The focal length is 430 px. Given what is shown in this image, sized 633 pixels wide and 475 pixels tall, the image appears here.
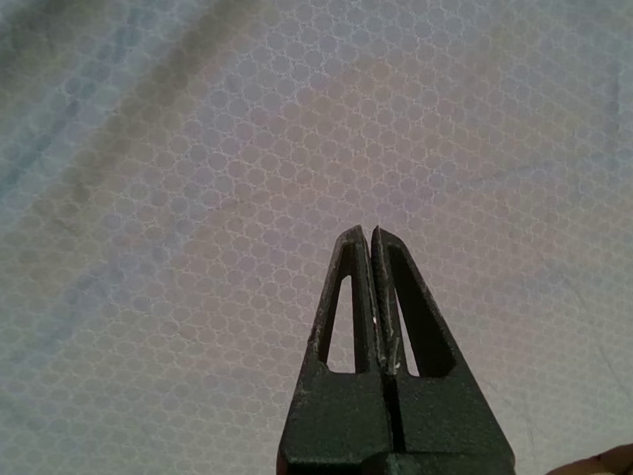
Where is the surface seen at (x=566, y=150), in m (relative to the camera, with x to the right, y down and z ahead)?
(0.115, -0.040, 0.189)

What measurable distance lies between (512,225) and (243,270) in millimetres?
125

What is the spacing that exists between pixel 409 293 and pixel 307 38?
0.111 meters

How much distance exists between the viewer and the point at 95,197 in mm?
163

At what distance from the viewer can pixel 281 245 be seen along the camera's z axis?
7.16 inches

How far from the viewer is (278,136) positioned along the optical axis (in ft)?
0.557

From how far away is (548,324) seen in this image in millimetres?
215

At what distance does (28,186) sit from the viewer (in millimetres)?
156

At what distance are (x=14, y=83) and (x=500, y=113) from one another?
0.606 ft

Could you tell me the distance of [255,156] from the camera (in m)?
0.171

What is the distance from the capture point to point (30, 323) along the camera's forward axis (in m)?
0.172

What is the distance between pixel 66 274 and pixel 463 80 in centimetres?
17.9

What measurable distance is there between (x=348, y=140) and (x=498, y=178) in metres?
0.071

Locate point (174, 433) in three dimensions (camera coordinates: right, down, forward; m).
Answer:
(-0.065, 0.091, 0.196)

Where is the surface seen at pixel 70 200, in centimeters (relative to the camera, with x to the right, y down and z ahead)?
(-9.2, -1.4, 16.1)

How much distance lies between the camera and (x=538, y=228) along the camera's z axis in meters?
0.198

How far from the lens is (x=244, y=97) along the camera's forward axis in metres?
0.164

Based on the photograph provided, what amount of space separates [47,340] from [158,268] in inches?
2.11
